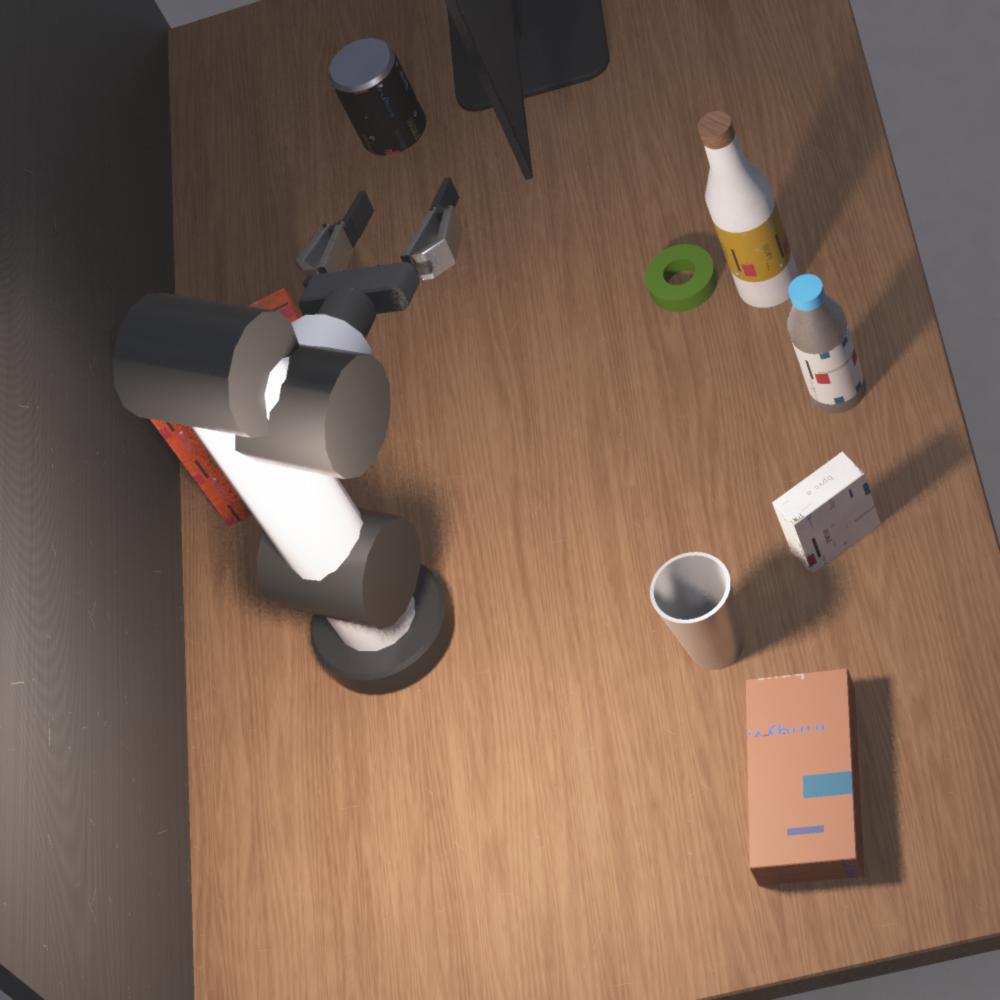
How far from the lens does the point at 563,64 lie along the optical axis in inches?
97.90

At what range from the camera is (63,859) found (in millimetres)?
1831

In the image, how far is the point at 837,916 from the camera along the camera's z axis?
188.6 cm

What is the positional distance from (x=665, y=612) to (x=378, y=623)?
249 millimetres

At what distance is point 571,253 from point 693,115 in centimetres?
20.0

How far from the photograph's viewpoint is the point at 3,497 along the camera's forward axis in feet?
6.237

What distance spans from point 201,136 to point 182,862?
0.901 m

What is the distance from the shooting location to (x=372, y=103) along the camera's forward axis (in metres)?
2.434

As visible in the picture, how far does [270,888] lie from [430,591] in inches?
11.90

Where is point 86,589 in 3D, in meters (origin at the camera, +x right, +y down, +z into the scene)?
(-0.357, 0.077, 2.025)

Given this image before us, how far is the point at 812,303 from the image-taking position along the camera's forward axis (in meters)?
2.036

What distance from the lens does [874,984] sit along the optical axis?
9.008ft

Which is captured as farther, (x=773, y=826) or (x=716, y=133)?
(x=716, y=133)

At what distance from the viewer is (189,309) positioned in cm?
180.8

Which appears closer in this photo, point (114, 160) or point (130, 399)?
point (130, 399)

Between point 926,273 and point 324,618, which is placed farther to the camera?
point 926,273

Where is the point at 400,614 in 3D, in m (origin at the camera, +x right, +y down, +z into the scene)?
(-0.088, 0.101, 2.069)
